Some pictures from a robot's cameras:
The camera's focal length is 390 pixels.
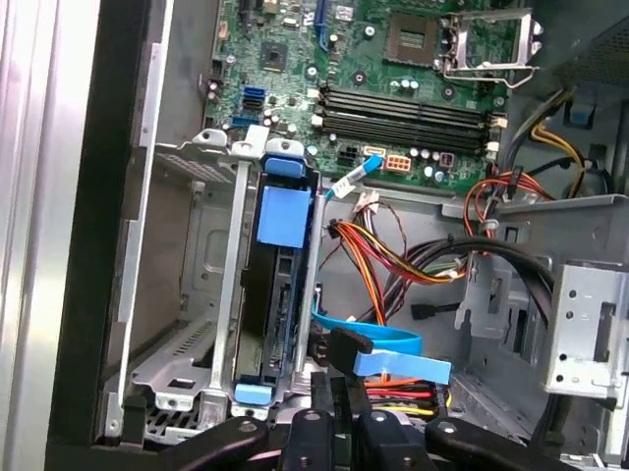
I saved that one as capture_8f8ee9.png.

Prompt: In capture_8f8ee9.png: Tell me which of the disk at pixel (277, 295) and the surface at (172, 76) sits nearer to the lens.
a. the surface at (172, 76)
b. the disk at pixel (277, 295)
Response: b.

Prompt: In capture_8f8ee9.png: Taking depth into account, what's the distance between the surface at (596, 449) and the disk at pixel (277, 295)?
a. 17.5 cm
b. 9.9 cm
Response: a.

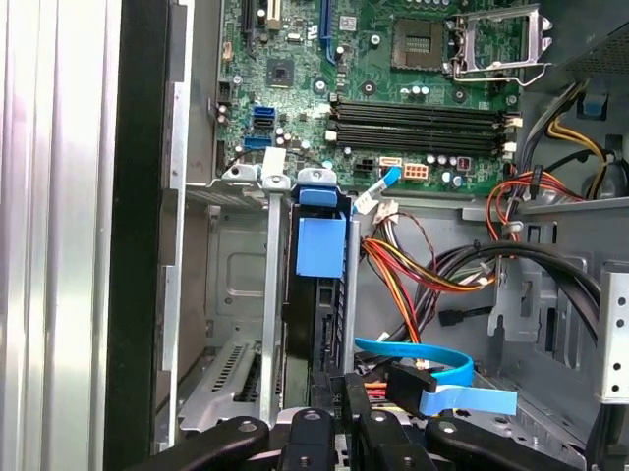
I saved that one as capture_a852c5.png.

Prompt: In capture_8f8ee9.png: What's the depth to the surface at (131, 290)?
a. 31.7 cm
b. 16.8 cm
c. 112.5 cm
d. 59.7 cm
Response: b.

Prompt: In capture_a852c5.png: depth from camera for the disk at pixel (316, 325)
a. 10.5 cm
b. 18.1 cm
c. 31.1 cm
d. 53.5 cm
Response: b.

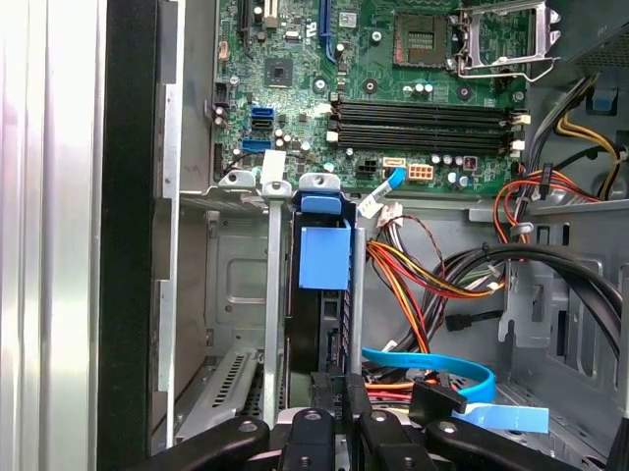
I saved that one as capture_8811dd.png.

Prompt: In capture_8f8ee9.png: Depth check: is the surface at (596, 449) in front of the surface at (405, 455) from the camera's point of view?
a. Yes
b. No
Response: b.

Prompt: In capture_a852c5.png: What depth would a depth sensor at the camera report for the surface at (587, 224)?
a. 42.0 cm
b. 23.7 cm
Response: b.

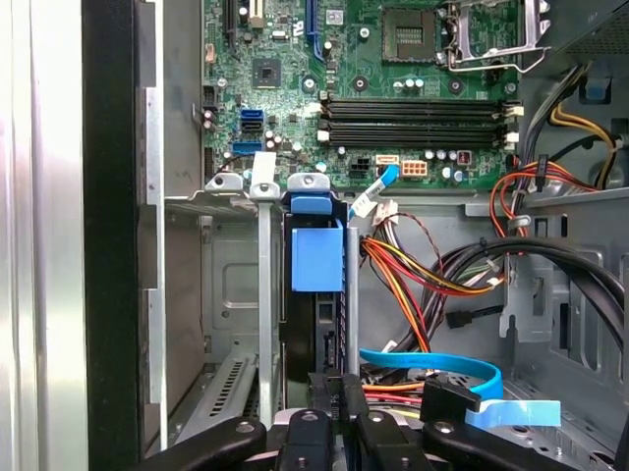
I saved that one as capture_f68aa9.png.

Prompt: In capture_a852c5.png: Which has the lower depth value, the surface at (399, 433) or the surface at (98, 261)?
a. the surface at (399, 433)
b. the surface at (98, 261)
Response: a.

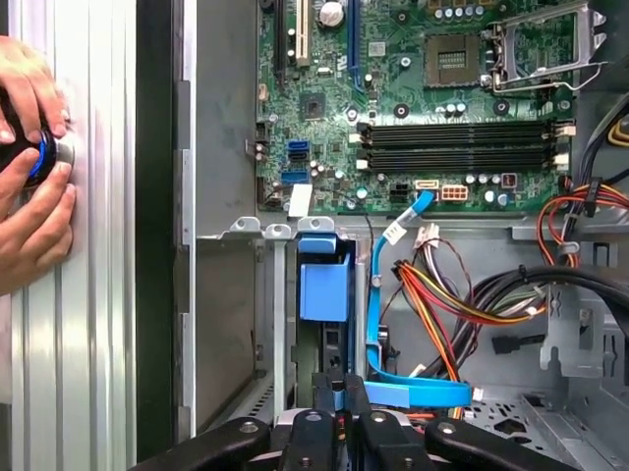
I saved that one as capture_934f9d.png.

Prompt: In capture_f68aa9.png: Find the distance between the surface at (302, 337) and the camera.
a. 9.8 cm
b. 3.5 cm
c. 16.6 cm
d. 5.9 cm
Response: c.

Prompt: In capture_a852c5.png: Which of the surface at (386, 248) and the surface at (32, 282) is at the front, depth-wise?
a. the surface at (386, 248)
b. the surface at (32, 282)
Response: a.

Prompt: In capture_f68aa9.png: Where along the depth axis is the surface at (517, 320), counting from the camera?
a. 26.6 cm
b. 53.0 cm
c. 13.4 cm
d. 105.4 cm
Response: a.

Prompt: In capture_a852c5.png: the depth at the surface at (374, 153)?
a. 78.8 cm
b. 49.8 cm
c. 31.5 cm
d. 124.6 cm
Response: c.

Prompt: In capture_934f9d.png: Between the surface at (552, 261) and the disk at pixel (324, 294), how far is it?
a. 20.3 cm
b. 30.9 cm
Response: a.

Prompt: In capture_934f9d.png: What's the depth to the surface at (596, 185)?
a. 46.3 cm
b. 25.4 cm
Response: b.

